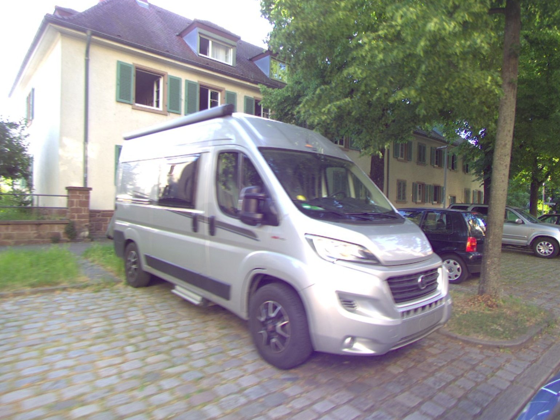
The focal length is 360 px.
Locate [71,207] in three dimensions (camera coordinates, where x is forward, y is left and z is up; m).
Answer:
(10.02, 5.94, 0.06)

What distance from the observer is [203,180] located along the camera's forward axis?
419 cm

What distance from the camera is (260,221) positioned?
11.0 ft

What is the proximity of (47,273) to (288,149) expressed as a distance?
428cm

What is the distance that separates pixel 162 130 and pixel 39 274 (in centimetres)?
289

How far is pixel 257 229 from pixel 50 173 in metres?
11.6

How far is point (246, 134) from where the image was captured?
3.78 meters

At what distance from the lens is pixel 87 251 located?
7589 mm

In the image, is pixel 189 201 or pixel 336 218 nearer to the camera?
pixel 336 218

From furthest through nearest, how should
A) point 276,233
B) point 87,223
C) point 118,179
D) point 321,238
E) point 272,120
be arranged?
point 87,223, point 118,179, point 272,120, point 276,233, point 321,238

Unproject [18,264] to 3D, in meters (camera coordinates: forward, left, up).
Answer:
(5.64, 4.23, -0.86)

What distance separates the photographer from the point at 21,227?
9204 mm

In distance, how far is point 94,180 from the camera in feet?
40.1

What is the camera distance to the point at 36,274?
5.44m

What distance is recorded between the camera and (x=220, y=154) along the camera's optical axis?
401 centimetres

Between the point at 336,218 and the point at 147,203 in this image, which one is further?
the point at 147,203

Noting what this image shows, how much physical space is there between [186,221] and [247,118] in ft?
4.69

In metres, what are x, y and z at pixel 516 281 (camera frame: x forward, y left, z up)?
(7.63, -4.83, -1.40)

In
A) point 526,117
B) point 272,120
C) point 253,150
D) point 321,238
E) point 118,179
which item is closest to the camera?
point 321,238

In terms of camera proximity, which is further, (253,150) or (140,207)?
(140,207)

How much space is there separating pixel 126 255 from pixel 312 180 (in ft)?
10.9

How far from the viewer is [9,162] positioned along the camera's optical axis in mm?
11446

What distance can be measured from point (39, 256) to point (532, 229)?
46.6ft
